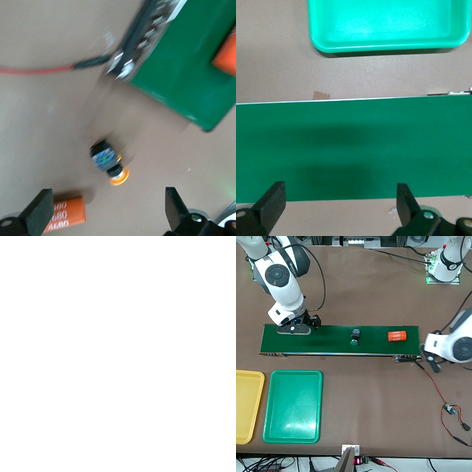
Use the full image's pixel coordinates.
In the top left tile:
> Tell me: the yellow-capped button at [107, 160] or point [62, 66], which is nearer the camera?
Point [62, 66].
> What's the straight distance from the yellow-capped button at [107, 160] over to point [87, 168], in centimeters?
About 6 centimeters.
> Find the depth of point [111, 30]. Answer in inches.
About 10 inches.
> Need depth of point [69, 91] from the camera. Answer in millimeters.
About 281 millimeters.
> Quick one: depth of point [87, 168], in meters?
About 0.35 meters.
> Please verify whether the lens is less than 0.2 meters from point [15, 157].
No.
